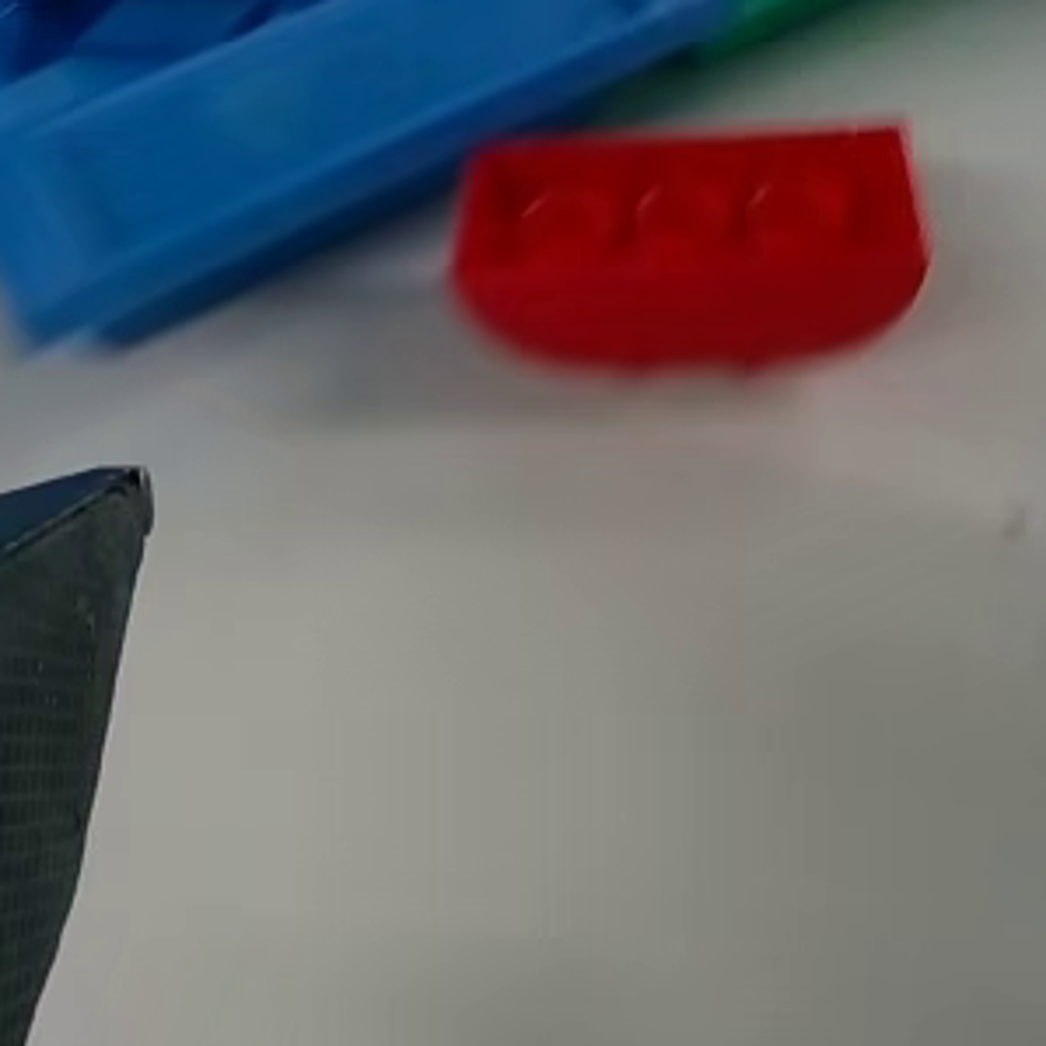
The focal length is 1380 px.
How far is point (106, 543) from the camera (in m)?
0.092
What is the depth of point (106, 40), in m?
0.266
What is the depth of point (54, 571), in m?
0.082
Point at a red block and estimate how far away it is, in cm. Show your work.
Location: (750, 250)
Edges: (455, 258), (927, 243)
Span in pixels = sqrt((927 - 455)**2 + (258 - 243)**2) = 472 px
Physical span ~ 6.2 cm
Distance = focal length * physical span / span in pixels = 1380 * 6.2 / 472 = 18.1 cm
